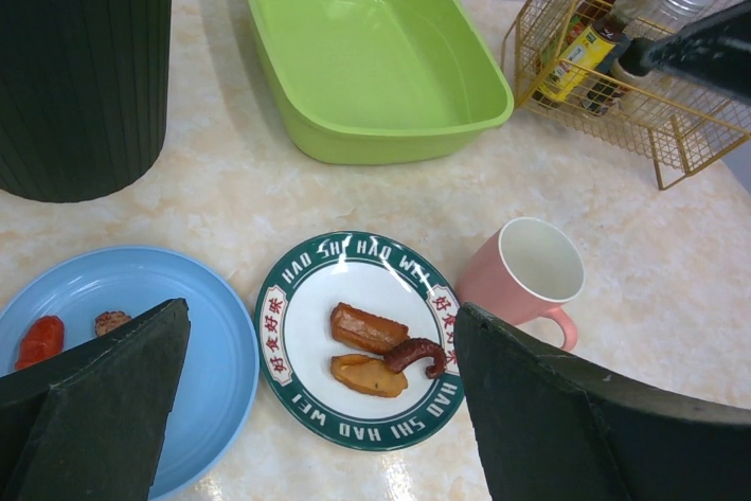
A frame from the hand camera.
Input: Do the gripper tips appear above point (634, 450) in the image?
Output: Yes.
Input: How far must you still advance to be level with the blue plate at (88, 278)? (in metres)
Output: The blue plate at (88, 278): 0.145 metres.
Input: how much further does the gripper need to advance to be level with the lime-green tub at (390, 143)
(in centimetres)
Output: I'd say 30.6 centimetres.
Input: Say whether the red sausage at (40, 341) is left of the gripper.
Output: Yes.
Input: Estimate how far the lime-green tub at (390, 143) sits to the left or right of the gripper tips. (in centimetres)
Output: I'd say 7.4 centimetres right.
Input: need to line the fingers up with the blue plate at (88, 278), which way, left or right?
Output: Confirmed: left.
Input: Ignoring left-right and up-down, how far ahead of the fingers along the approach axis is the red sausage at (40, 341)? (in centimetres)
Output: 8.3 centimetres or so.
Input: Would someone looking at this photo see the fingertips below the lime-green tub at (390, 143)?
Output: Yes.
